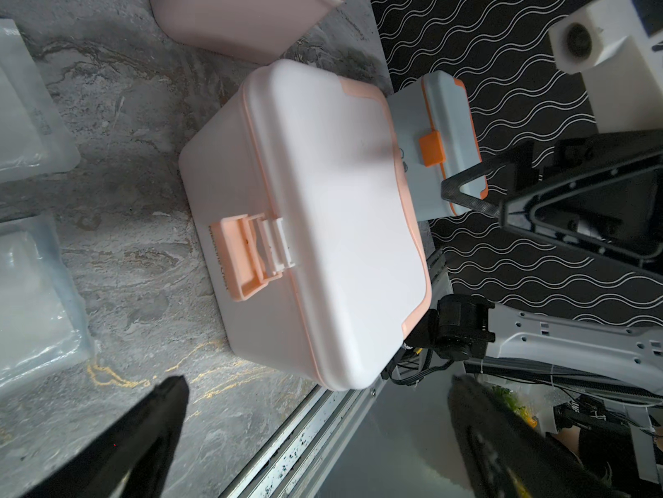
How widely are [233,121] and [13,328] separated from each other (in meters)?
0.186

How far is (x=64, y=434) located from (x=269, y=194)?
20.3 cm

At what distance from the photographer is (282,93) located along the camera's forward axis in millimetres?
168

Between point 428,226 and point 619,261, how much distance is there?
1.826 ft

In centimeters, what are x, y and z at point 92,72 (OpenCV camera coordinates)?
(-19.5, -13.5, 21.3)

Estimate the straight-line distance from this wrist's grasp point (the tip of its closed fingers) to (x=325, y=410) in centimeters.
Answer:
30.8

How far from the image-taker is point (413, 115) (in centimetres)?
44.0

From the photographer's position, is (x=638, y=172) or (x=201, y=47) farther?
(x=201, y=47)

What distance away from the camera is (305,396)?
13.84 inches

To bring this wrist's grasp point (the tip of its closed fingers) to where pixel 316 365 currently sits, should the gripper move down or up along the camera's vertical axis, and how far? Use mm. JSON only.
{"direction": "down", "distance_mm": 28}

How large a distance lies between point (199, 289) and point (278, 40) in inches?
10.59

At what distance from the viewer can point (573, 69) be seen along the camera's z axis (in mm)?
181

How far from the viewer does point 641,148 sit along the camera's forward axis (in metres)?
0.157

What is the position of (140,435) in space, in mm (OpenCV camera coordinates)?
(-50, 45, 73)

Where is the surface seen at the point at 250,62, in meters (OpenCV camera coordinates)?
(-0.101, -0.217, 0.332)

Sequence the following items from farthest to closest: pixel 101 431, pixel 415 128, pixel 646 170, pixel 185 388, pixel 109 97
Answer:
pixel 415 128, pixel 109 97, pixel 101 431, pixel 646 170, pixel 185 388

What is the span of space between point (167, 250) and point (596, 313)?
0.780 m

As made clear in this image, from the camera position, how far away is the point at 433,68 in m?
0.637

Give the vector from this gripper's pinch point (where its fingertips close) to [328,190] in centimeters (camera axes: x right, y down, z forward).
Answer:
(0.1, -8.4, 8.8)

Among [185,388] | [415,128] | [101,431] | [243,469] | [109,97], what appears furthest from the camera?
[415,128]

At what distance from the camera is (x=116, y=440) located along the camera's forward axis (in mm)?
66

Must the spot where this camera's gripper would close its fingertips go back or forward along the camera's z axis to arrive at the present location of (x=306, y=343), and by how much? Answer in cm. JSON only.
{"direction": "forward", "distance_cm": 9.8}

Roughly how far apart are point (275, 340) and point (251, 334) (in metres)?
0.035

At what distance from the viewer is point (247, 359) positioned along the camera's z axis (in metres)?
0.269

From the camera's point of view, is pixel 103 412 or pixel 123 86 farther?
pixel 123 86

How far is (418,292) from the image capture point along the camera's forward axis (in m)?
0.259
